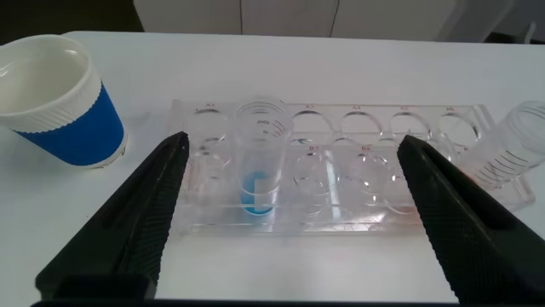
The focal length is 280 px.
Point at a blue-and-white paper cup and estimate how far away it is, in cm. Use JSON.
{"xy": [60, 102], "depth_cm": 17.6}
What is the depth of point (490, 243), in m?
0.070
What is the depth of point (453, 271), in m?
0.083
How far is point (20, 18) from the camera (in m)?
1.541
